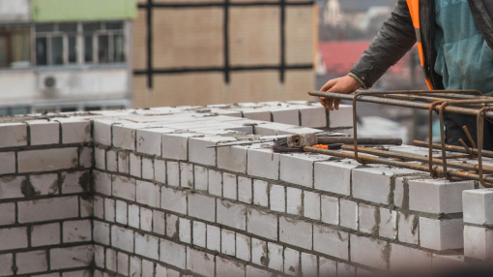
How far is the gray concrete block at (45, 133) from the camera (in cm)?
620.7
